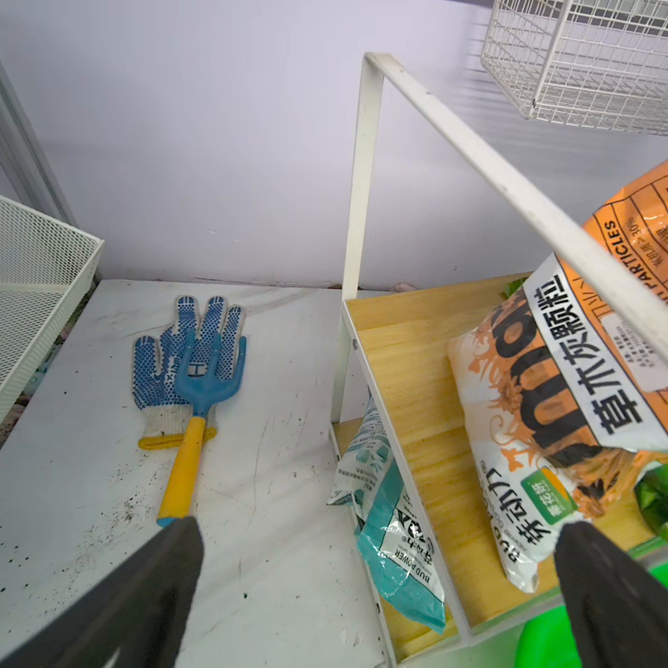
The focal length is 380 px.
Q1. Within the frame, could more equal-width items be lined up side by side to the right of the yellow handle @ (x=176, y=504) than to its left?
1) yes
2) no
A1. 1)

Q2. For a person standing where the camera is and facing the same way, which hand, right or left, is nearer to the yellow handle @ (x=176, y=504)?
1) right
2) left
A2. 2)

